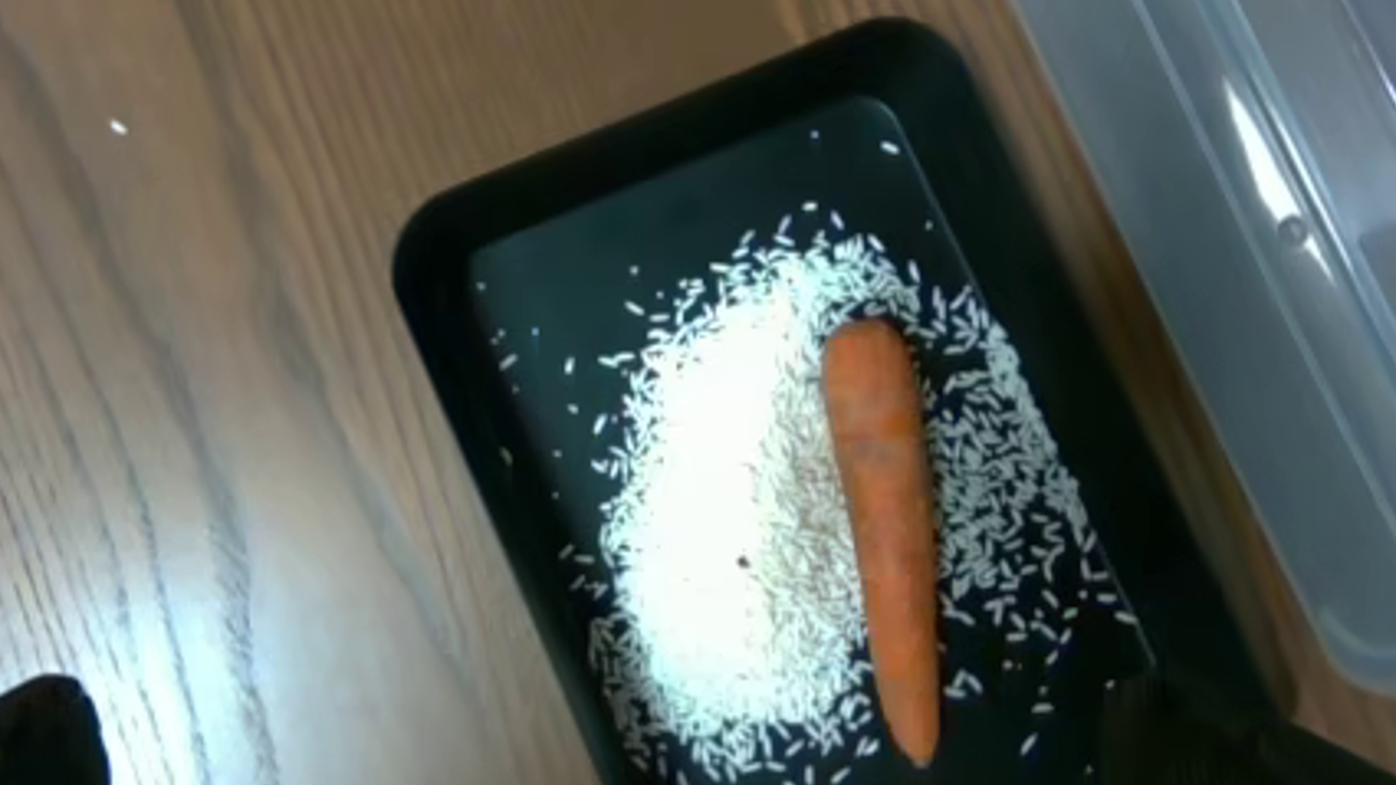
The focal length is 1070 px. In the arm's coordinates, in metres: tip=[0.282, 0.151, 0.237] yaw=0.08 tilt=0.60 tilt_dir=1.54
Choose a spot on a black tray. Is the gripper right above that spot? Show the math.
Black tray: at (602, 218)
Going straight down, the gripper lands at: (537, 570)
Gap right in the picture: about 0.020 m
Gap up in the picture: about 0.114 m
Picture right, in the arm's axes = (cos(yaw), sin(yaw)) = (cos(0.08), sin(0.08)) = (0.997, 0.080)
Picture up, in the arm's axes = (-sin(yaw), cos(yaw)) = (-0.080, 0.997)
Move = gap right * picture right + gap up * picture up = 0.020 * (0.997, 0.080) + 0.114 * (-0.080, 0.997) = (0.011, 0.115) m
Target = tip + move = (0.282, 0.151) + (0.011, 0.115) = (0.293, 0.266) m
Distance to move = sqrt(0.011^2 + 0.115^2) = 0.116 m
Lined up (within 0.02 m)? 0.116 >= 0.02, so no
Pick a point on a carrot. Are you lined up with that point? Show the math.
Carrot: at (872, 385)
Going straight down, the gripper lands at: (537, 570)
Gap right in the picture: about 0.101 m
Gap up in the picture: about 0.056 m
Picture right, in the arm's axes = (cos(yaw), sin(yaw)) = (cos(0.08), sin(0.08)) = (0.997, 0.080)
Picture up, in the arm's axes = (-sin(yaw), cos(yaw)) = (-0.080, 0.997)
Move = gap right * picture right + gap up * picture up = 0.101 * (0.997, 0.080) + 0.056 * (-0.080, 0.997) = (0.096, 0.064) m
Target = tip + move = (0.282, 0.151) + (0.096, 0.064) = (0.378, 0.215) m
Distance to move = sqrt(0.096^2 + 0.064^2) = 0.115 m
Lined up (within 0.02 m)? 0.115 >= 0.02, so no
